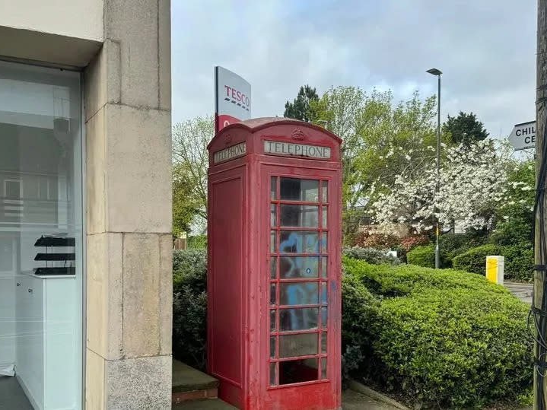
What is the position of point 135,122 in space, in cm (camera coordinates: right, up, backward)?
(-101, 61, -389)

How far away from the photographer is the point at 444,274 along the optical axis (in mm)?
7870

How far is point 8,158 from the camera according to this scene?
4.38 meters

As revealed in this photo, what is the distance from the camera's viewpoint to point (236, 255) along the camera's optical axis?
481cm

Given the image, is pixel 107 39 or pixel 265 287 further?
pixel 265 287

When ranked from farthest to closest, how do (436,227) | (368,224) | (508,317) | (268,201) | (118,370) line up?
(368,224) > (436,227) > (508,317) > (268,201) > (118,370)

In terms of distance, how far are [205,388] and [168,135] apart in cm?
247

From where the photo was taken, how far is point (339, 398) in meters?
4.99

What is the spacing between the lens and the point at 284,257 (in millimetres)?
4714

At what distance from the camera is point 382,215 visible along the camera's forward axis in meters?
27.6

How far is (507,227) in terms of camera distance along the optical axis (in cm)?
2396

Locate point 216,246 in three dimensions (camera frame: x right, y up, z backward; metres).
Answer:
(-0.56, -0.40, -5.19)

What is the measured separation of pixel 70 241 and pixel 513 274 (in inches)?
904

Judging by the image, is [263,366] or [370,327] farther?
[370,327]

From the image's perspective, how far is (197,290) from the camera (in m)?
6.77

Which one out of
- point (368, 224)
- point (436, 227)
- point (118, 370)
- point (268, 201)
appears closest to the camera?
point (118, 370)

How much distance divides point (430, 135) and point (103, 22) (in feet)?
92.8

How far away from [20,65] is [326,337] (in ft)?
11.3

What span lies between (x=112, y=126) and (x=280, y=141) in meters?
1.50

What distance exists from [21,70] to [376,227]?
2641 centimetres

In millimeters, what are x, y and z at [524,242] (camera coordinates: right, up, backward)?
(11081, -1645, -23225)

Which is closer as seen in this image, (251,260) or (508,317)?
(251,260)

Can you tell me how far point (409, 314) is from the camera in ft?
18.9
